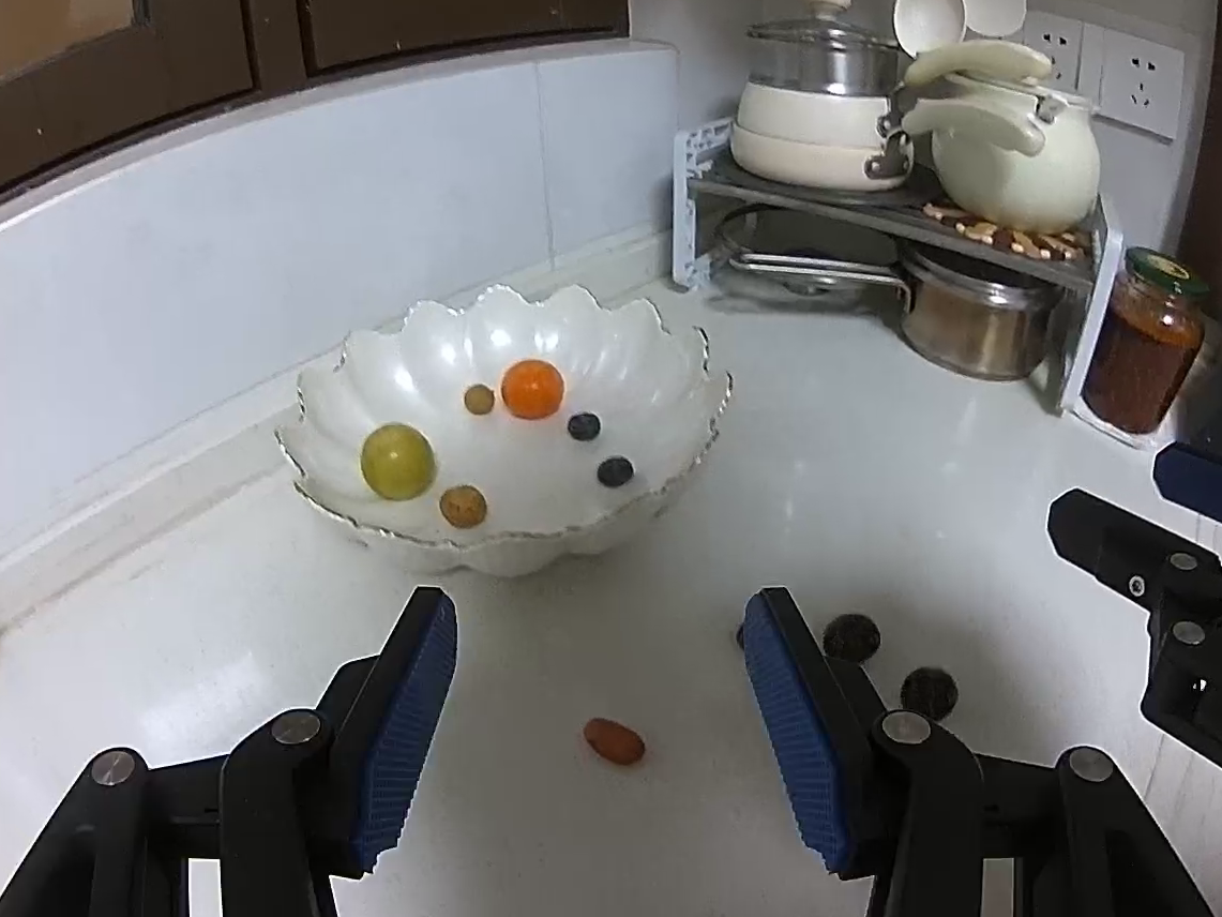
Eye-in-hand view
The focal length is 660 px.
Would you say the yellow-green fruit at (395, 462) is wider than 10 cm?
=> No.
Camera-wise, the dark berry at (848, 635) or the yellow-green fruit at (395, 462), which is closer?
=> dark berry
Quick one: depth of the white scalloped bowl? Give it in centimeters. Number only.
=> 45.9
